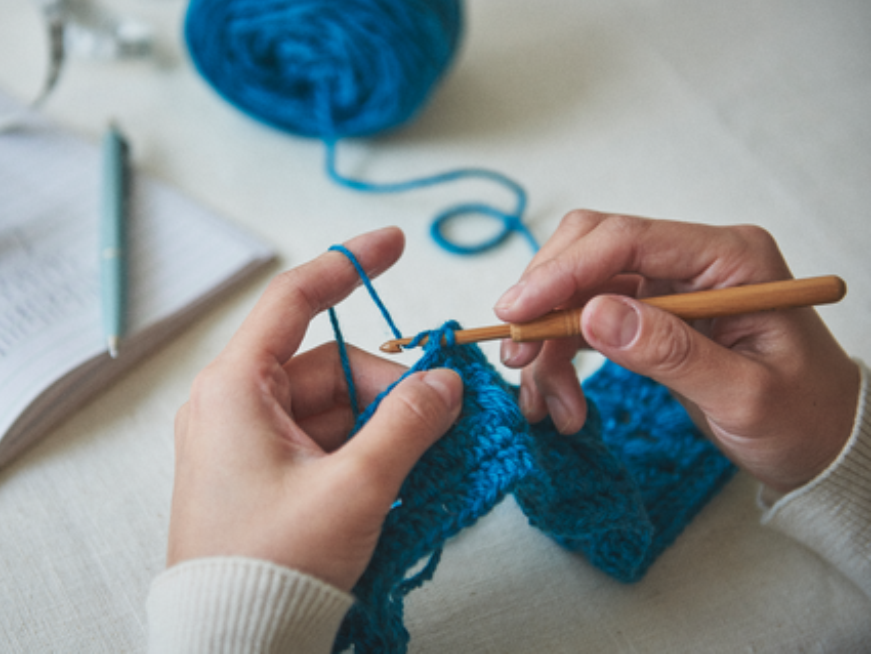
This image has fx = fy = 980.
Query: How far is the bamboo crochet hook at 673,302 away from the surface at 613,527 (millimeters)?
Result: 72 millimeters
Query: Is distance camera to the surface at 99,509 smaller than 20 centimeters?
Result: no
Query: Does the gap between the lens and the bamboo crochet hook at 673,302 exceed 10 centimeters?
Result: yes
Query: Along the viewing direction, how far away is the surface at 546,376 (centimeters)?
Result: 32.1 centimeters
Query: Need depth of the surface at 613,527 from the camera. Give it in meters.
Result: 0.304 meters
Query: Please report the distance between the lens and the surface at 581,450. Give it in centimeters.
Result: 32.1 centimeters
